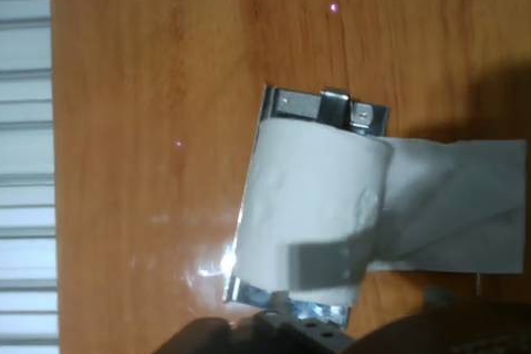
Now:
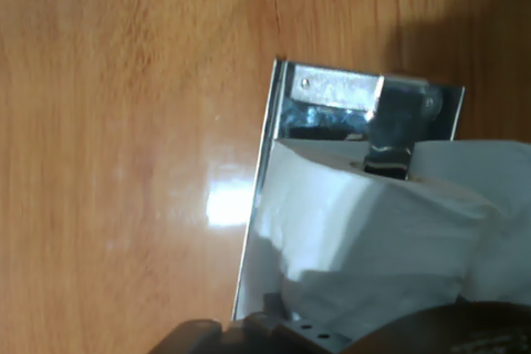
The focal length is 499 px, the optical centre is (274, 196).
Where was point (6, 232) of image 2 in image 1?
[81, 211]
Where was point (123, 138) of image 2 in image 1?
[165, 144]
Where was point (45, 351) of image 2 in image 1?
[104, 297]
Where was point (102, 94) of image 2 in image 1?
[151, 115]
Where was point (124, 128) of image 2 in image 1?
[166, 138]
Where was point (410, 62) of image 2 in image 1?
[356, 91]
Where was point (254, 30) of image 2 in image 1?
[253, 72]
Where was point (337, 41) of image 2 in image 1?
[308, 78]
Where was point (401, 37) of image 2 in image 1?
[349, 75]
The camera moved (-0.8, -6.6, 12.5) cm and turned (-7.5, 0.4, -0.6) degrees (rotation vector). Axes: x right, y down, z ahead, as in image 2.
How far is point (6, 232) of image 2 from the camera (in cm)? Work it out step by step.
Same point in image 1: (81, 211)
Lens distortion: small
With the camera's turn undone = (81, 211) rotated by (7.5, -0.4, 0.6) degrees = (76, 143)
Shift in y = 143 − 232 = -89 px
Pixels from centre = 143 − 196 = -53 px
Depth = (focal length × move down − pixels from centre × move ahead) ÷ shift = (499 × (-6.6) − (-53) × 12.5) ÷ (-89) = (-3293.4 − (-662.5)) ÷ (-89) = -2630.9 ÷ (-89) = 29.6 cm
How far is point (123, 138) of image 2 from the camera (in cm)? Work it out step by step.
Same point in image 1: (165, 144)
Lens distortion: small
With the camera's turn undone = (165, 144) rotated by (7.5, -0.4, 0.6) degrees = (160, 75)
Shift in y = 75 − 138 = -63 px
Pixels from centre = 75 − 196 = -121 px
Depth = (focal length × move down − pixels from centre × move ahead) ÷ shift = (499 × (-6.6) − (-121) × 12.5) ÷ (-63) = (-3293.4 − (-1512.5)) ÷ (-63) = -1780.9 ÷ (-63) = 28.3 cm
